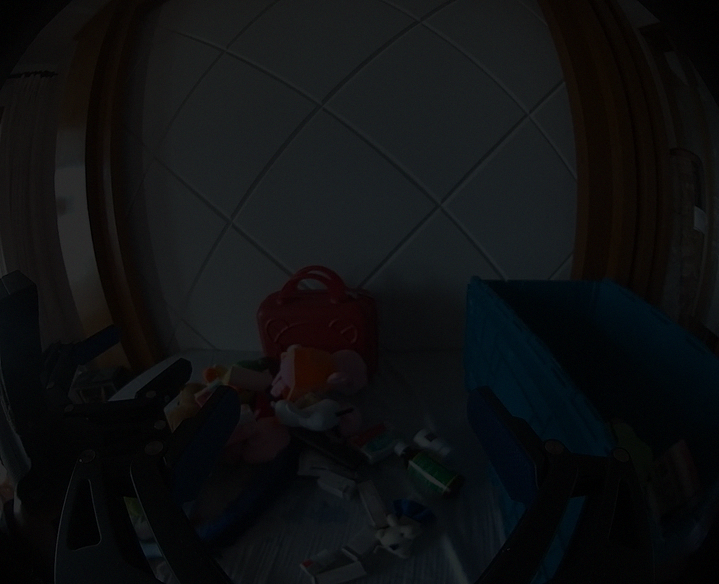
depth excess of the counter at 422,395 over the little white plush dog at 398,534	35.0 centimetres
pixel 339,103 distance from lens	59.5 centimetres
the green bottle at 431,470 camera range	40.4 centimetres
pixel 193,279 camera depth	82.7 centimetres
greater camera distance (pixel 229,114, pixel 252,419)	pixel 229,114
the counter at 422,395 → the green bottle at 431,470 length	25.7 centimetres
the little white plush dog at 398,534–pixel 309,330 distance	47.0 centimetres
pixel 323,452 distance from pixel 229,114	90.6 centimetres
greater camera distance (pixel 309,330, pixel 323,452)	pixel 309,330
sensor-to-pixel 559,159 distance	57.6 centimetres
